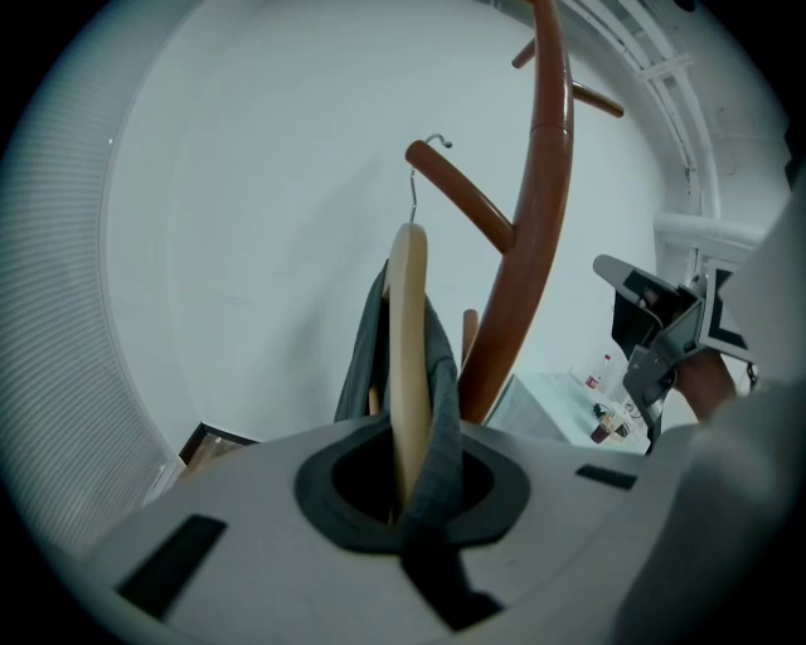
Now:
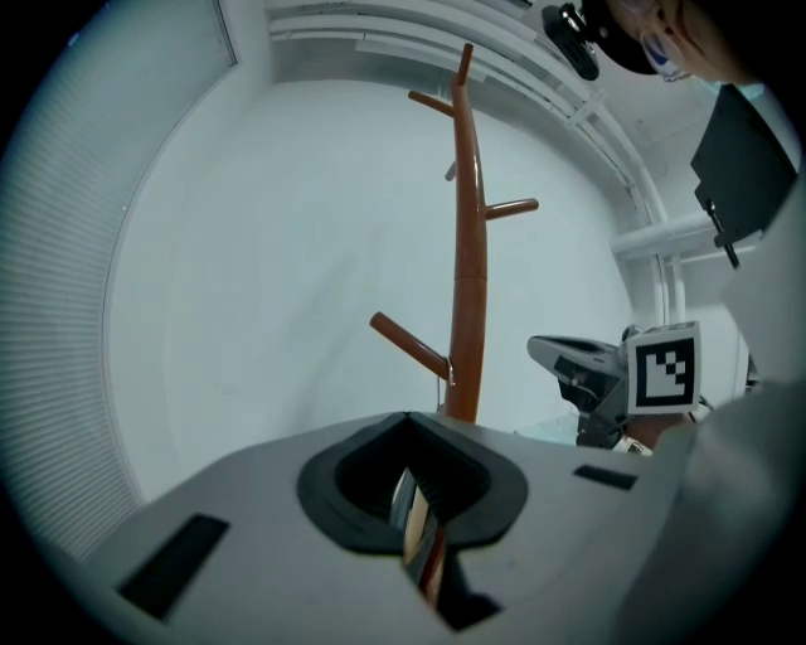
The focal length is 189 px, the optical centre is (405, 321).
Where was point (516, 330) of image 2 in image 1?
hidden
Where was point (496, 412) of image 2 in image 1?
hidden
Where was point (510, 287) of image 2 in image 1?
hidden
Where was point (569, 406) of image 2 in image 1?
[571, 365]
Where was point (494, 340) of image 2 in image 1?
hidden
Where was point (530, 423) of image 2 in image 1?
[532, 370]
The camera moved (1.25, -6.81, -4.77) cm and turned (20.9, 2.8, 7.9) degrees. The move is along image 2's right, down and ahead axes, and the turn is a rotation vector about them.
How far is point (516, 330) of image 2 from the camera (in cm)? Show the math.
Match in image 1: hidden, so can't triangulate
Depth by eye ≈ 73.8 cm
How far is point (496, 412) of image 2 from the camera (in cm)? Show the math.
Match in image 1: hidden, so can't triangulate
Depth by eye ≈ 71.4 cm
